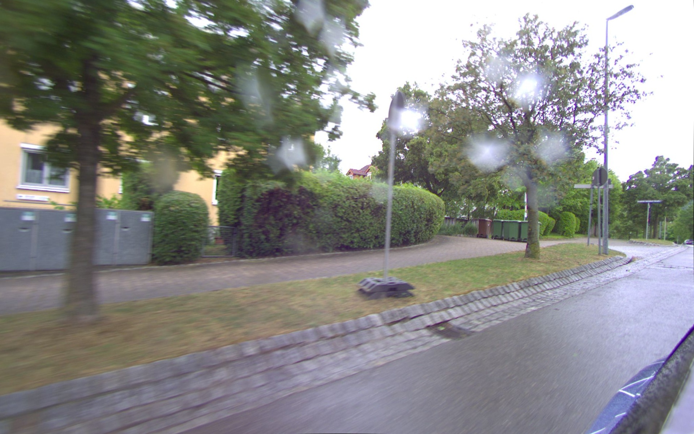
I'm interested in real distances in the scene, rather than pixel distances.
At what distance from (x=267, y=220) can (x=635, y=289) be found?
8.32 metres

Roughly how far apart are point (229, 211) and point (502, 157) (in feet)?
23.6

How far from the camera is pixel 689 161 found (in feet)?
98.4

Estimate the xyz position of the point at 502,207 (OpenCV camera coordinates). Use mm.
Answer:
(16378, -547, 36717)

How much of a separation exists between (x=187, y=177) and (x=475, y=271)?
12.1 m

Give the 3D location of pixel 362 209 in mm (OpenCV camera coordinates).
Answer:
(648, -101, 11623)

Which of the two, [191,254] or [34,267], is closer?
[34,267]

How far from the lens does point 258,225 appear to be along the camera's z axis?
31.1ft

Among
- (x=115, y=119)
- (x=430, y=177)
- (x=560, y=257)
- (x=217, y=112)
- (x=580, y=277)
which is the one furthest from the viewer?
(x=430, y=177)

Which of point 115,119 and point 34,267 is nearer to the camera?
point 115,119

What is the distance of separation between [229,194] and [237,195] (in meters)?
0.36

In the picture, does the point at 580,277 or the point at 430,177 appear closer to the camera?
the point at 580,277

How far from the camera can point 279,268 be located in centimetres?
831

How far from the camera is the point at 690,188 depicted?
28.7 m

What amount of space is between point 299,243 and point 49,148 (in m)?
6.79

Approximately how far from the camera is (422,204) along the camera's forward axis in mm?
13825

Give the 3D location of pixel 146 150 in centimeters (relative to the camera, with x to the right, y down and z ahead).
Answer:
(-250, -76, 459)

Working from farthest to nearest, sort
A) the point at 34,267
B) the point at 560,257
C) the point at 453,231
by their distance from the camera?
the point at 453,231
the point at 560,257
the point at 34,267

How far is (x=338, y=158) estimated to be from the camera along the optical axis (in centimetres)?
1435

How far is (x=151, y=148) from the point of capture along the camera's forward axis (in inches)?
182

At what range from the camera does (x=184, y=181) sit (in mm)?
14812

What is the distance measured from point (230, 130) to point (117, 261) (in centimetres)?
624

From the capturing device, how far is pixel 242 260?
9262mm
